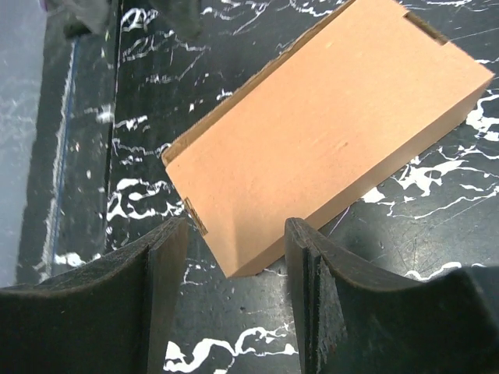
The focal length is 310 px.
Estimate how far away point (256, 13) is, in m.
0.284
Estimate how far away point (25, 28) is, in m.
0.436
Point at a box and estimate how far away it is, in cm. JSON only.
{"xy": [371, 86], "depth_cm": 17.6}
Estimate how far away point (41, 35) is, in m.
0.416
